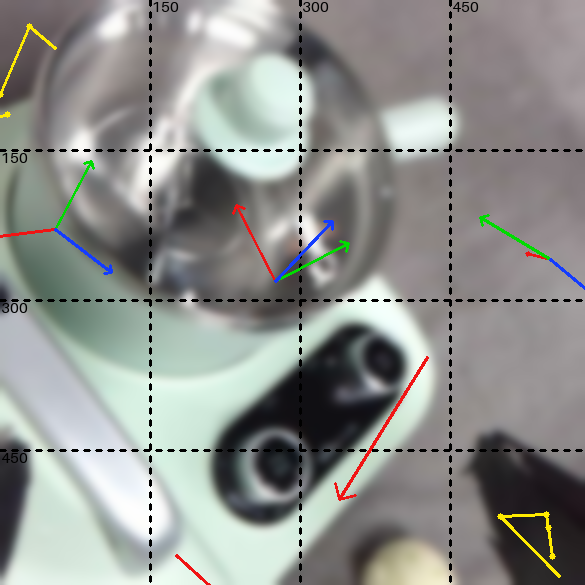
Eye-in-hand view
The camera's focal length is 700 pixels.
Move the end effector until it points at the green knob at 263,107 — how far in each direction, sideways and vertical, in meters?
The planar move that aligns the end effector with the green knob at 263,107 is 0.002m right and 0.043m up.
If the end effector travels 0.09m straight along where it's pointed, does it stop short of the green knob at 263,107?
yes
